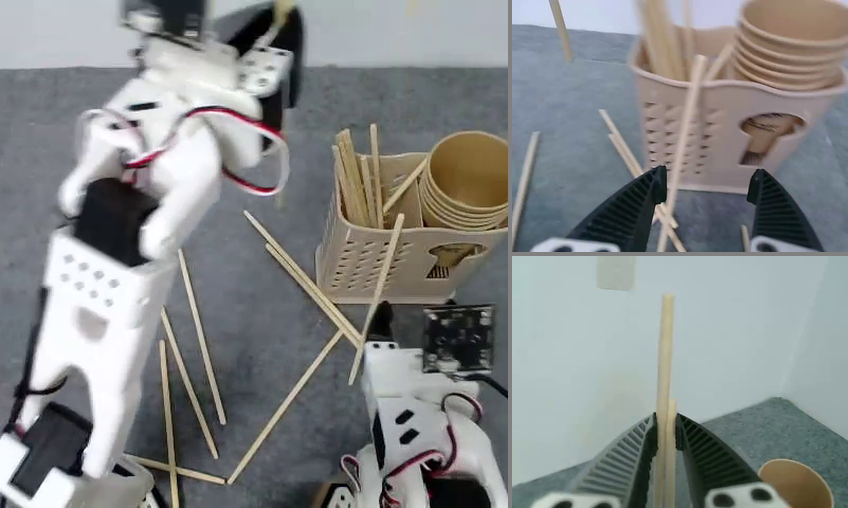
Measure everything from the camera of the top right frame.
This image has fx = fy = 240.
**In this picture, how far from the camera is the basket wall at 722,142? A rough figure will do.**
20 cm

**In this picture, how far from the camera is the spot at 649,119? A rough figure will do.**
19 cm

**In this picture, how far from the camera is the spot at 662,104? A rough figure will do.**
17 cm

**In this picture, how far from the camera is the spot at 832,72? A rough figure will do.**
16 cm

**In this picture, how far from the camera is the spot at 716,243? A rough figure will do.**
24 cm

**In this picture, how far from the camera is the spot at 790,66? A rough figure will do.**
15 cm

